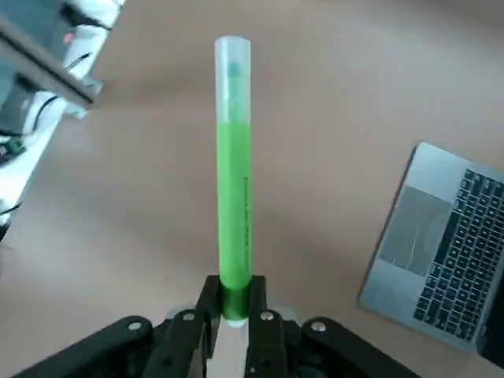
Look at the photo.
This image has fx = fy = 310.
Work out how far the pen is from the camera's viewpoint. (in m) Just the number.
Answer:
0.136
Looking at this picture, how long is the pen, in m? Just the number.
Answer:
0.128
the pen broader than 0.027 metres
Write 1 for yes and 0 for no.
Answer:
0
